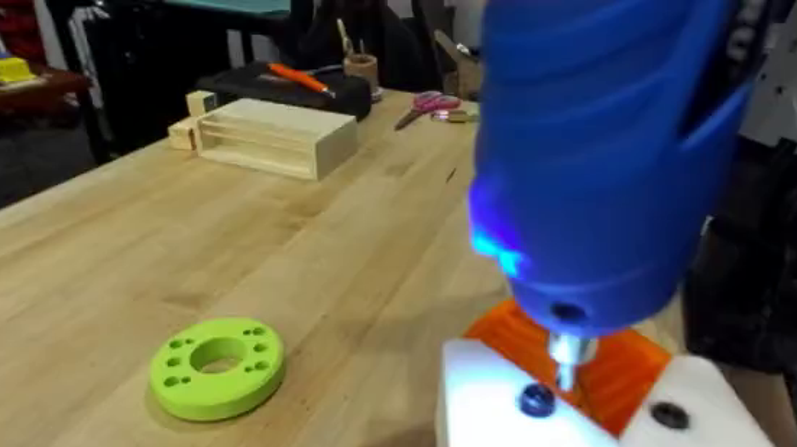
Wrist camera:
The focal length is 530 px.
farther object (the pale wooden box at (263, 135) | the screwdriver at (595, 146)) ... pale wooden box
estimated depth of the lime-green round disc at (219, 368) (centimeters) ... 38.1
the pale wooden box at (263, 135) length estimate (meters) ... 0.212
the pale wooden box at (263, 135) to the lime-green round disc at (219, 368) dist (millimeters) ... 388
